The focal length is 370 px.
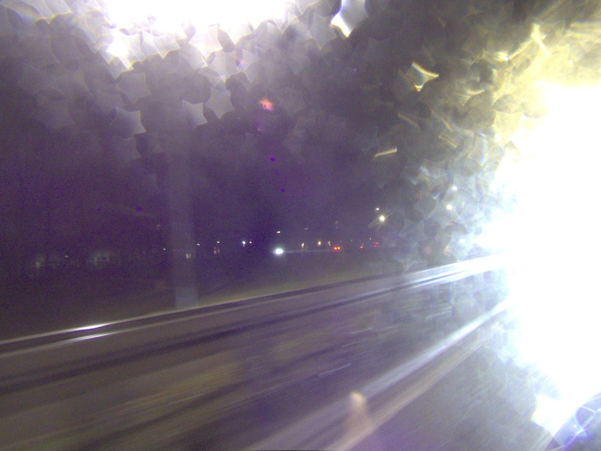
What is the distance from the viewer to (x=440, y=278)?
5.94 meters

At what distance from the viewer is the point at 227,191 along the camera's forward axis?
65.0 m

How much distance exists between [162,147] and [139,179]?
9.99 metres

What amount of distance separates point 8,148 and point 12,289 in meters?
30.2

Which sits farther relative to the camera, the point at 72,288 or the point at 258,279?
the point at 72,288

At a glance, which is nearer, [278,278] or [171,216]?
[278,278]

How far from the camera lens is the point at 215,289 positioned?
19.8m

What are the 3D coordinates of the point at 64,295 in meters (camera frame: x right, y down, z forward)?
(-20.15, 5.71, 31.47)

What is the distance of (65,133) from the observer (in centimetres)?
6689

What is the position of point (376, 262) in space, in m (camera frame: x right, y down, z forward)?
(3.86, 1.80, 19.04)

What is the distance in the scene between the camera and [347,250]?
108 feet

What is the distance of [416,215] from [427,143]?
19.9ft

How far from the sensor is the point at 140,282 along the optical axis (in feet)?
129

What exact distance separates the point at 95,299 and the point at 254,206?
5085cm

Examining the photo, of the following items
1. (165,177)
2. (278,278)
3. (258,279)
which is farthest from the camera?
(165,177)

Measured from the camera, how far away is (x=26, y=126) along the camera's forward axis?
55137 mm

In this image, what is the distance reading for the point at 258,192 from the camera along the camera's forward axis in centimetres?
7654

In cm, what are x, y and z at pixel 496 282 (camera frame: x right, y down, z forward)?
(468, 130, 906)

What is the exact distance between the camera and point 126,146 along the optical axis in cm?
6670

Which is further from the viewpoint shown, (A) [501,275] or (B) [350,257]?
(B) [350,257]

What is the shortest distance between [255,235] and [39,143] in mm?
40318

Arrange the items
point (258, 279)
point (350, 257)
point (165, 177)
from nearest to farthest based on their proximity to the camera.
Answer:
point (258, 279) → point (350, 257) → point (165, 177)

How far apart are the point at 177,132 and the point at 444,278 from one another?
5.32m
